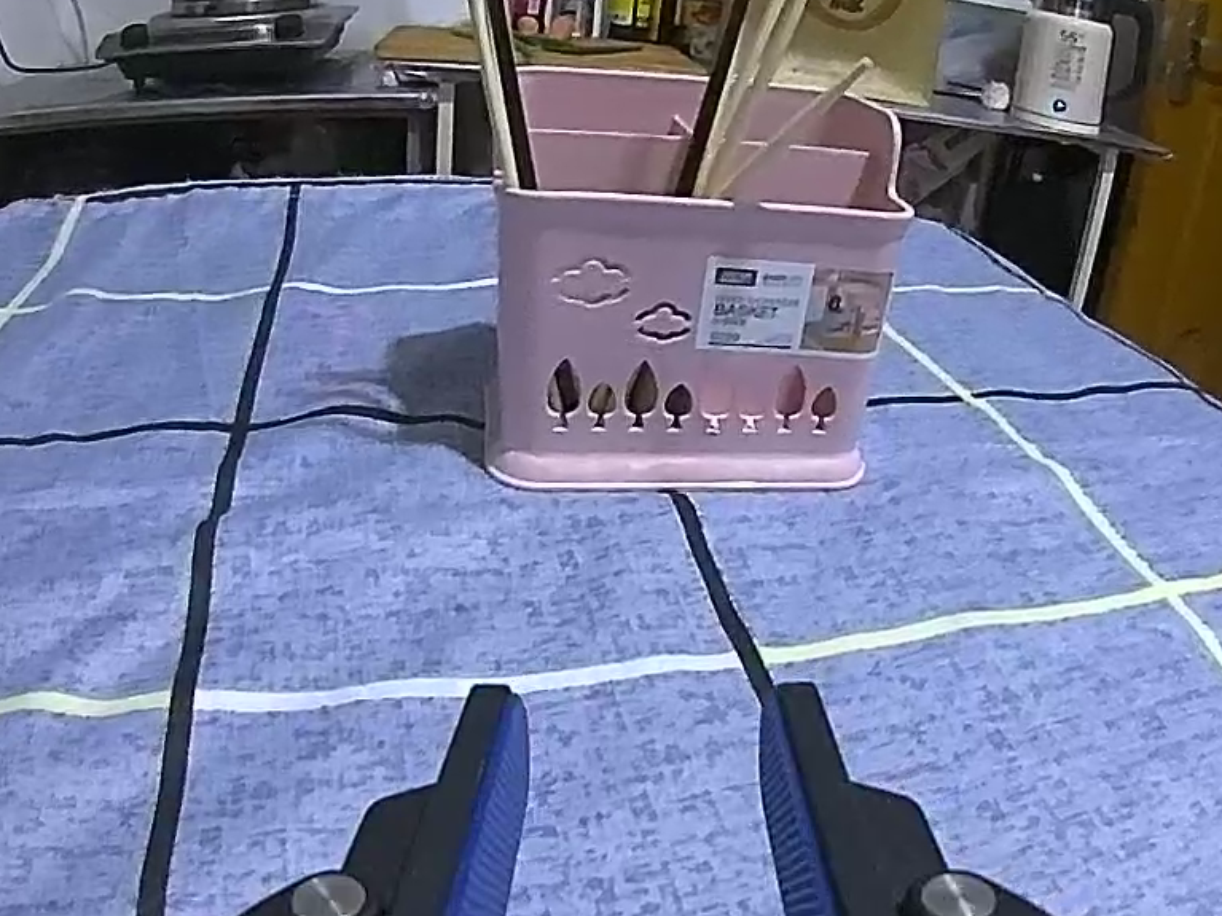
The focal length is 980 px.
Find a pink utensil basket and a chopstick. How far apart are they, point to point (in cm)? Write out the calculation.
Pink utensil basket: at (676, 341), depth ≈ 34.3 cm
Chopstick: at (711, 104), depth ≈ 33.5 cm
Difference in the image plane ≈ 8.7 cm
Depth difference = 34.3 − 33.5 = 0.8 cm
Total distance = √(difference in the image plane² + depth difference²) = √(8.7² + 0.8²) = 8.7 cm
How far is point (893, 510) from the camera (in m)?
0.360
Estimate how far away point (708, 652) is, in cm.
28.7
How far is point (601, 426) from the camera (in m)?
0.358
